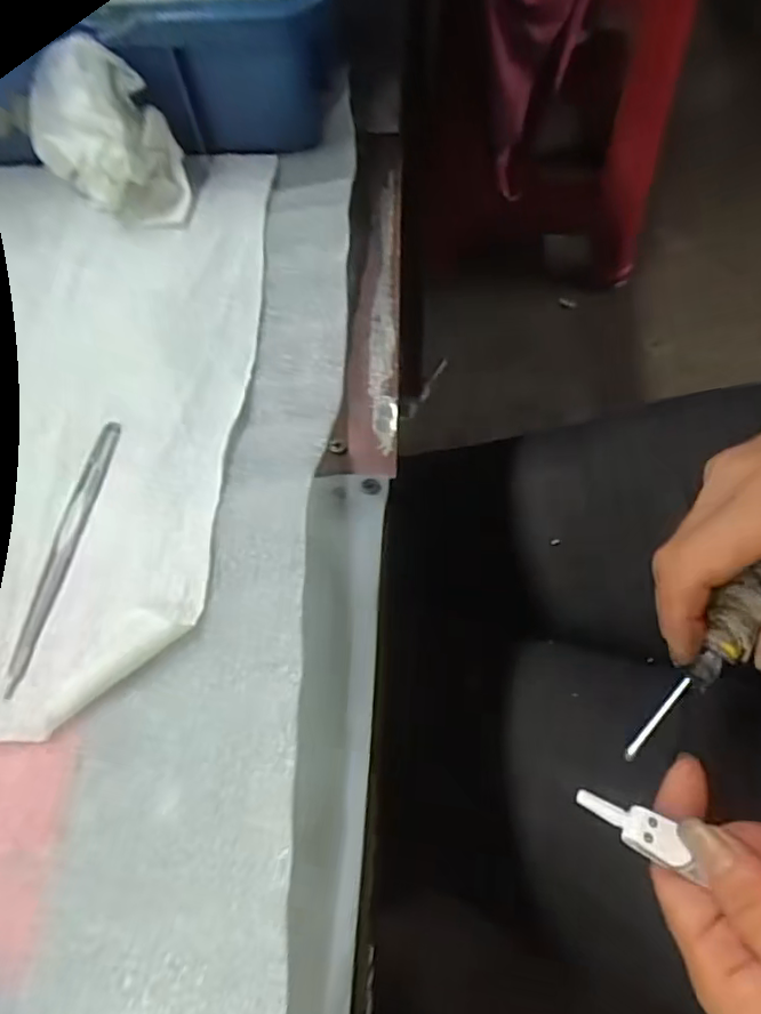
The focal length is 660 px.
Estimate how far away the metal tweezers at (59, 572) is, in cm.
25.0
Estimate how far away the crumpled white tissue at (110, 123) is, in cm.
29.9
